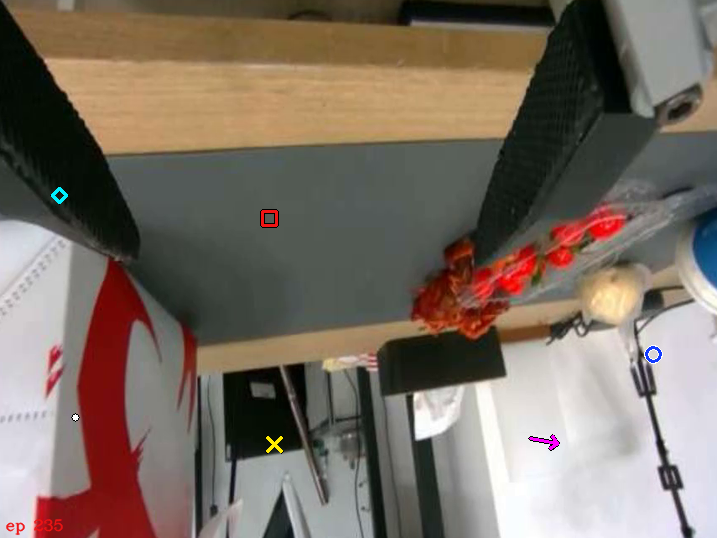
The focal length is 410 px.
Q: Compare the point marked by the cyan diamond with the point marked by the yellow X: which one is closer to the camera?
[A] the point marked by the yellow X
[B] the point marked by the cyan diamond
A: B
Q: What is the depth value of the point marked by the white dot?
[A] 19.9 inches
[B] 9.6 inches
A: B
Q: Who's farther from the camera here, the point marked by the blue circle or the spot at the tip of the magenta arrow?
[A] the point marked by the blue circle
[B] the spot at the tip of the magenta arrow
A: A
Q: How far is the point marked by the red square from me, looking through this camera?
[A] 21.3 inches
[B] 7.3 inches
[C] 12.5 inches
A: C
